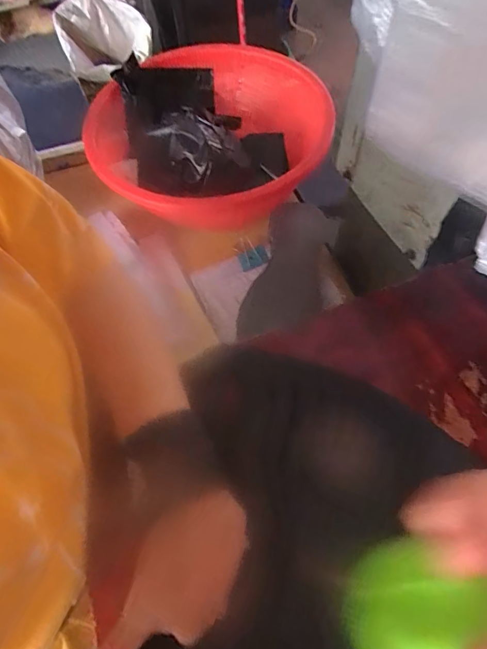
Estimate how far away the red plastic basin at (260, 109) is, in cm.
67.4
